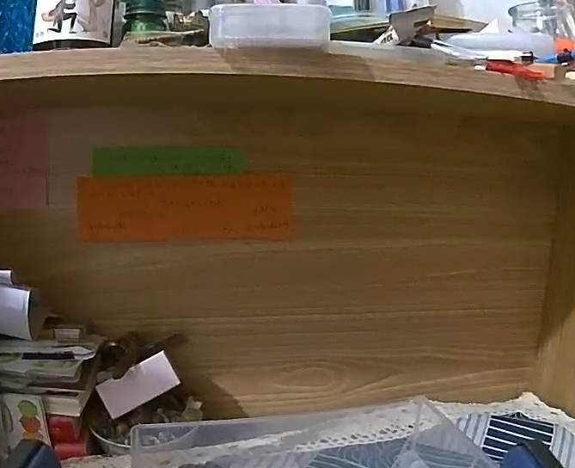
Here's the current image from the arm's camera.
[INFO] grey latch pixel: Grey latch not found.
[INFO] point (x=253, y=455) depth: 45 centimeters.
